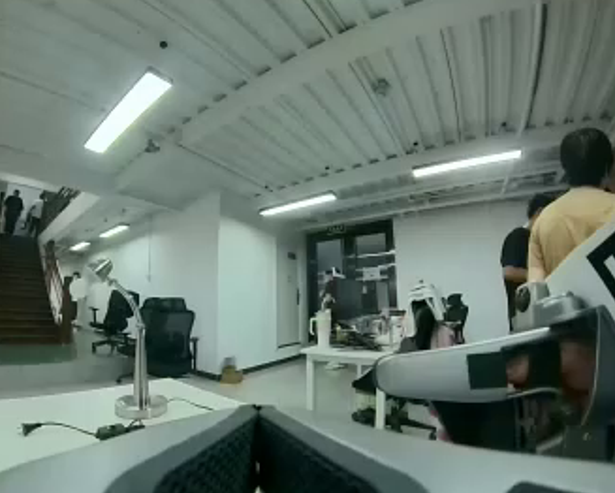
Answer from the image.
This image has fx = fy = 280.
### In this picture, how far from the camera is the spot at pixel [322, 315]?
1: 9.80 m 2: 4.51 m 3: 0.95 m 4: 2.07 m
4: 2.07 m

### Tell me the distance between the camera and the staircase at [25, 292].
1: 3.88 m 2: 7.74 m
1: 3.88 m

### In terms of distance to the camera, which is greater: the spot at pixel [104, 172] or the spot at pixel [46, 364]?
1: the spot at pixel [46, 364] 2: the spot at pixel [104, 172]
2: the spot at pixel [104, 172]

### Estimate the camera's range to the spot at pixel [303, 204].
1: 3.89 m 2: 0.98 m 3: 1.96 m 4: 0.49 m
1: 3.89 m

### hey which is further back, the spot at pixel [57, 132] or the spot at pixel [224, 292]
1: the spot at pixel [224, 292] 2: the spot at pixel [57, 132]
1: the spot at pixel [224, 292]

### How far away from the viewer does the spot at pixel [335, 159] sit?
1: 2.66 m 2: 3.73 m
2: 3.73 m

